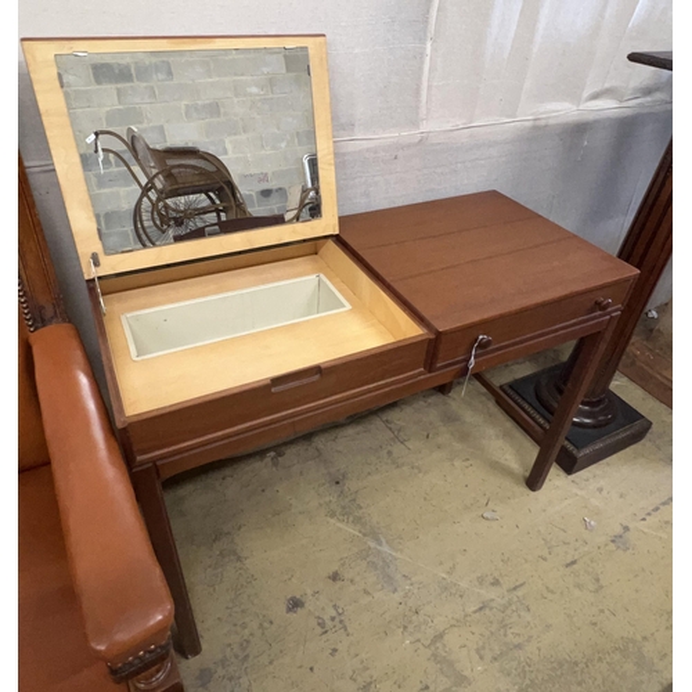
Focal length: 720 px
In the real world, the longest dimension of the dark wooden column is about three feet.
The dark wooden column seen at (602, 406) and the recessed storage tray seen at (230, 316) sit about three feet from each other.
